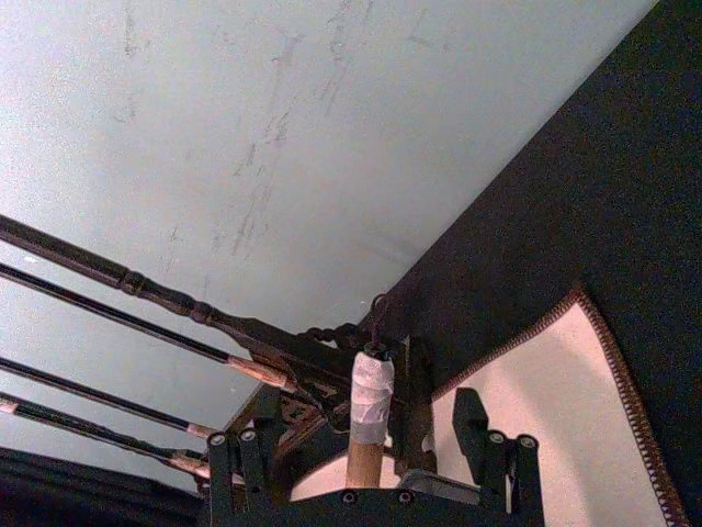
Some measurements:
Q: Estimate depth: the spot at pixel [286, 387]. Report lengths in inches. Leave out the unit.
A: 10.5
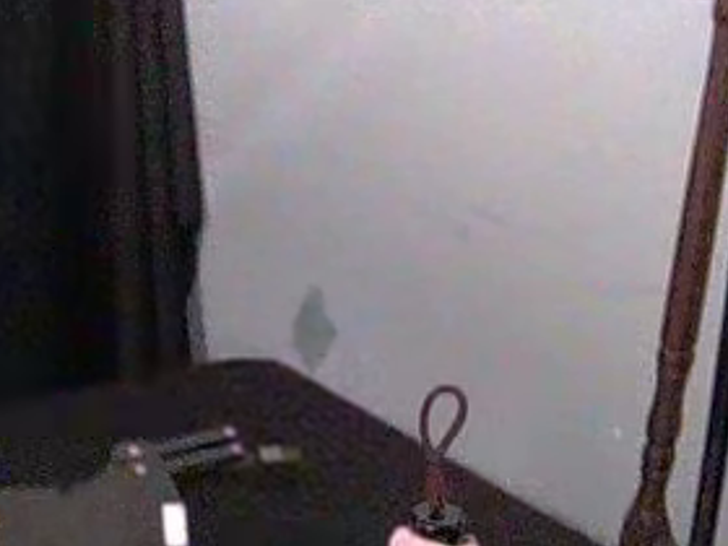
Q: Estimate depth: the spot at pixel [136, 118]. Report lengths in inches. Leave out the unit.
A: 38.1
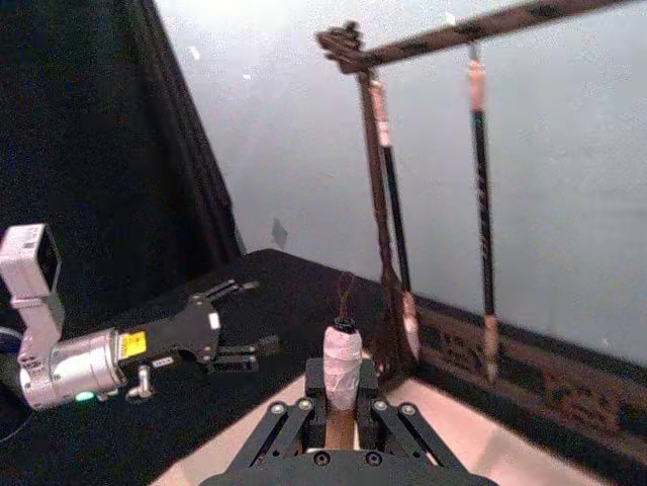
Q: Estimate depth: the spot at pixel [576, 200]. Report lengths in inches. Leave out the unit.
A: 15.3
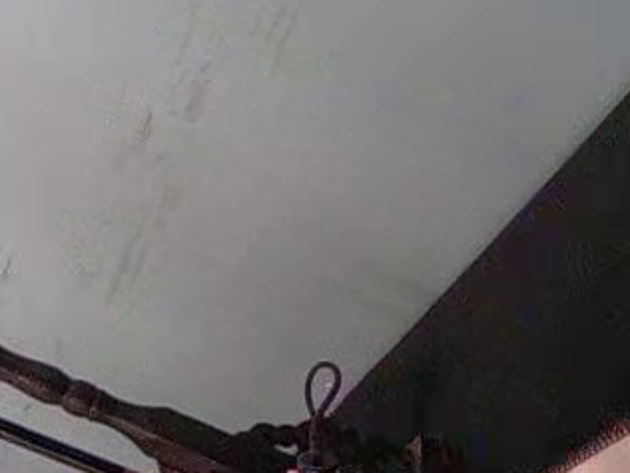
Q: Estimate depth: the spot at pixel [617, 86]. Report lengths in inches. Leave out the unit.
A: 14.2
